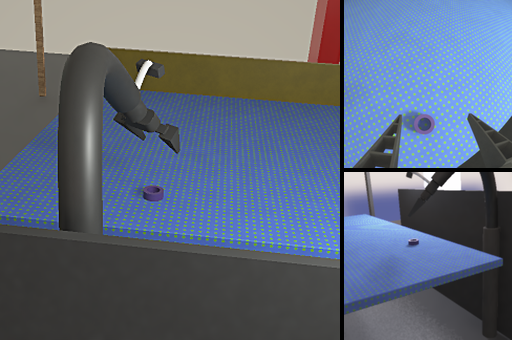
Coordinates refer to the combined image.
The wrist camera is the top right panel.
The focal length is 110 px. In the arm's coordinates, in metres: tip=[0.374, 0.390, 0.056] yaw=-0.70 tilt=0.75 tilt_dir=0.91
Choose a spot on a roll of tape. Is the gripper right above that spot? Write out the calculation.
Roll of tape: pixel (431, 126)
Spot straight below the gripper: (427, 121)
Error right in the picture ≈ 0.007 m
Error up in the picture ≈ -0.013 m
Picture right, in the arm's axes = (cos(yaw), sin(yaw)) = (cos(-0.70), sin(-0.70)) = (0.765, -0.644)
Picture up, in the arm's axes = (-sin(yaw), cos(yaw)) = (0.644, 0.765)
Move = error right · picture right + error up · picture up = 0.007 · (0.765, -0.644) + (-0.013) · (0.644, 0.765) = (-0.003, -0.014) m
Target = tip + move = (0.374, 0.390) + (-0.003, -0.014) = (0.371, 0.376) m
Length of the move = √((-0.003)² + (-0.014)²) = 0.014 m
Lined up (within 0.02 m)? 0.014 < 0.02, so yes
